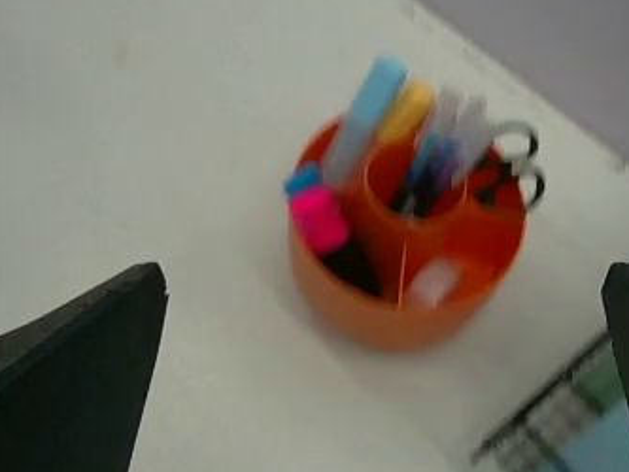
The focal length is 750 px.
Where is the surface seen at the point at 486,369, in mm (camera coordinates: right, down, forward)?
(118, 91, 509)

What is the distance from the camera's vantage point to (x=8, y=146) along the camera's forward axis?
56.8cm

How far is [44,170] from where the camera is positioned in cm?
56.0

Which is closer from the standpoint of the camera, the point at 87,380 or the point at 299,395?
the point at 87,380

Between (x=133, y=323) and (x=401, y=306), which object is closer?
(x=133, y=323)

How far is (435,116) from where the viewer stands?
0.438 meters

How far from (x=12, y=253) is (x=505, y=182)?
335 mm

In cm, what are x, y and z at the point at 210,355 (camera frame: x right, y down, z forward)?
(-6.7, 7.7, 50.4)

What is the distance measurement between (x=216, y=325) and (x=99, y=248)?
100mm

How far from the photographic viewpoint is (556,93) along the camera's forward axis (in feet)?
1.988

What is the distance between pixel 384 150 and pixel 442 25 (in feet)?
0.841

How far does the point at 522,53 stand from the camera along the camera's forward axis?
606 mm

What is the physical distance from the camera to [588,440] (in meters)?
0.395

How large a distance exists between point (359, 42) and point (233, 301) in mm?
256

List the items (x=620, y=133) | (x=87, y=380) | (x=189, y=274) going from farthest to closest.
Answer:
(x=620, y=133) → (x=189, y=274) → (x=87, y=380)

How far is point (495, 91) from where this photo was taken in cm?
61.7

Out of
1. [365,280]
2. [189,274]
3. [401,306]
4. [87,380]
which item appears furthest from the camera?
[189,274]

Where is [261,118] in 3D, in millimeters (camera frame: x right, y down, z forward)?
(-41, -94, 592)

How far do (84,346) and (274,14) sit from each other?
56.6 centimetres

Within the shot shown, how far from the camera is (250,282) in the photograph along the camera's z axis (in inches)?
20.84

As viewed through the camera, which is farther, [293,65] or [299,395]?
[293,65]

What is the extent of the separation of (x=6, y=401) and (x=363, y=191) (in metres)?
0.350

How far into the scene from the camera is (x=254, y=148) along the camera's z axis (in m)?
0.578
